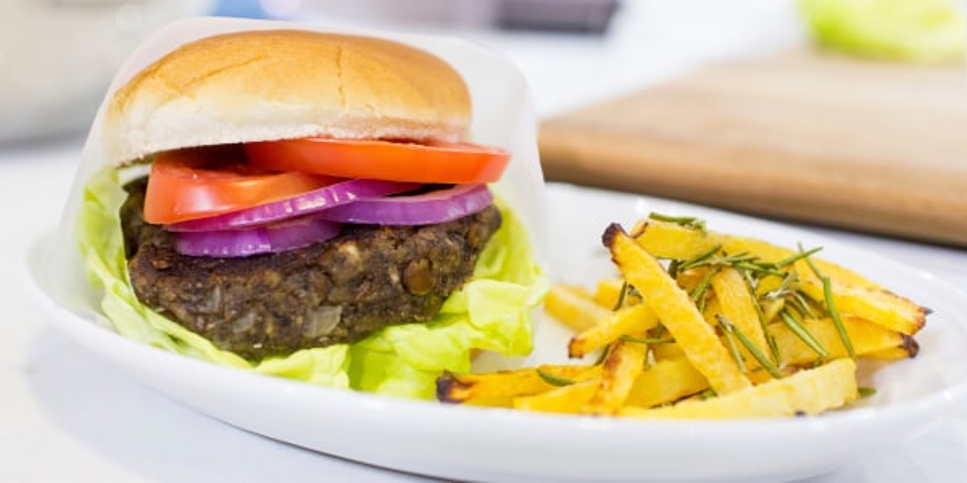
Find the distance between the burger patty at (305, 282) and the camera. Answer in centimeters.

Approximately 40 cm

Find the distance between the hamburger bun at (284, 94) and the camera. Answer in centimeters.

Approximately 40 cm

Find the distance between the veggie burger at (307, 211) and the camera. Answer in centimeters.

Approximately 40 cm

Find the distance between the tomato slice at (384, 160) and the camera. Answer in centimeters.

Approximately 41 cm

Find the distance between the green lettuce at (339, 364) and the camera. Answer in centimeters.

Approximately 40 cm

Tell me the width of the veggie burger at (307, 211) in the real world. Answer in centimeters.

Approximately 10 cm

